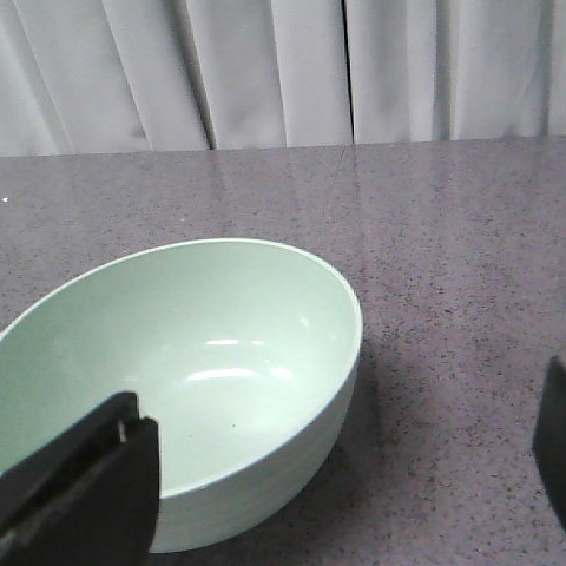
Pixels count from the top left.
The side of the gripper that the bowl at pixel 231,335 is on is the left.
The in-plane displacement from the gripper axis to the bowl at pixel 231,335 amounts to 7.4 centimetres to the left and 11.3 centimetres down.
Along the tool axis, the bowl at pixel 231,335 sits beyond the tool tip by 26.2 centimetres.
